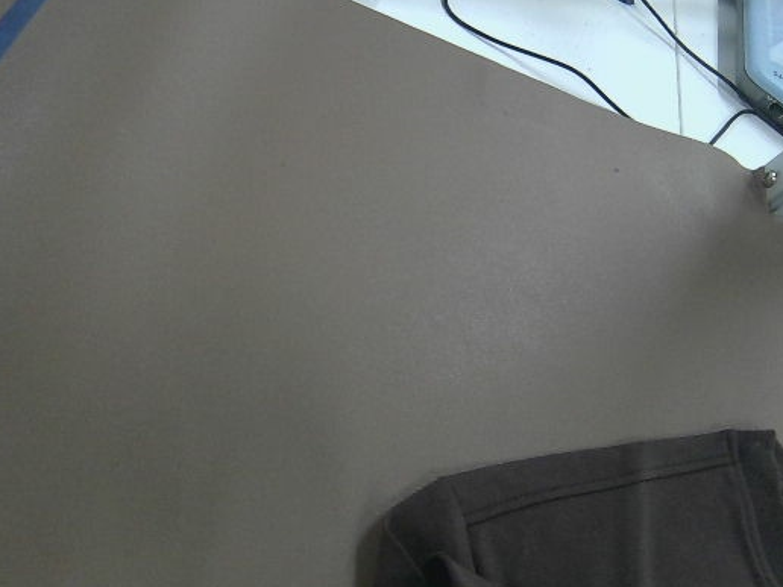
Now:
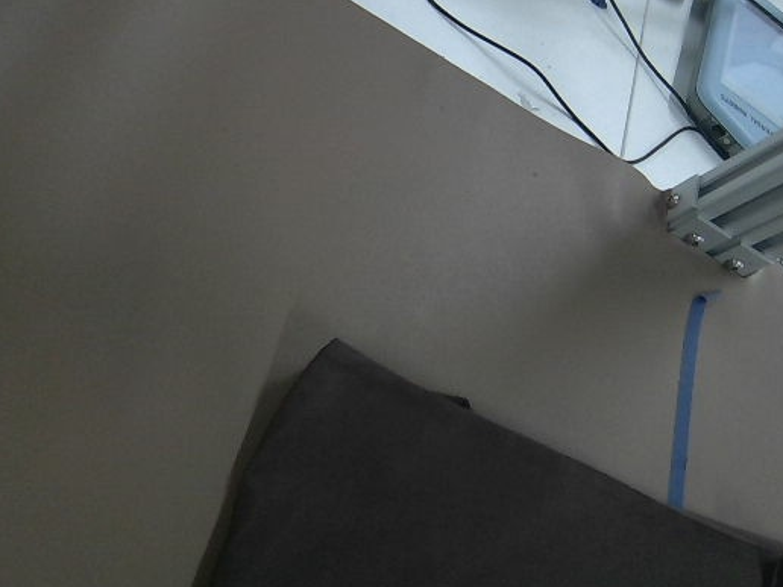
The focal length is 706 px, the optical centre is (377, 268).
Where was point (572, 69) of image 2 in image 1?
[613, 67]
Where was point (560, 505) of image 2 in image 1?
[728, 535]
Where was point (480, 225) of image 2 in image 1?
[572, 231]
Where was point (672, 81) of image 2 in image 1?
[717, 66]
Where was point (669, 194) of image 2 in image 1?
[764, 172]
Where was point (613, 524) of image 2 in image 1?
out of view
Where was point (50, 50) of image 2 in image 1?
[91, 107]
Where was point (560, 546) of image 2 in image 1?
[739, 583]
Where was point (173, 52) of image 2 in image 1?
[219, 92]
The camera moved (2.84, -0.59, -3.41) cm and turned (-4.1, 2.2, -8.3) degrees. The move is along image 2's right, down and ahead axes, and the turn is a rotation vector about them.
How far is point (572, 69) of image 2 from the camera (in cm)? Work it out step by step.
Same point in image 1: (613, 67)
Lens distortion: small
Without the rotation = (613, 67) rotated by (4.1, -2.2, 8.3) degrees = (618, 49)
Parallax in x = 618 - 572 = 46 px
Pixels from centre = 618 - 377 = 241 px
Depth = (focal length * move right - pixels from centre * move ahead) / parallax = (706 * 2.84 - 241 * (-3.41)) / 46 = (2005.04 - (-821.81)) / 46 = 2826.85 / 46 = 61.5 cm
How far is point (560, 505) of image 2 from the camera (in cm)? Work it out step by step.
Same point in image 1: (728, 535)
Lens distortion: small
Without the rotation = (728, 535) rotated by (4.1, -2.2, 8.3) degrees = (650, 518)
Parallax in x = 650 - 560 = 90 px
Pixels from centre = 650 - 377 = 273 px
Depth = (focal length * move right - pixels from centre * move ahead) / parallax = (706 * 2.84 - 273 * (-3.41)) / 90 = (2005.04 - (-930.93)) / 90 = 2935.97 / 90 = 32.6 cm
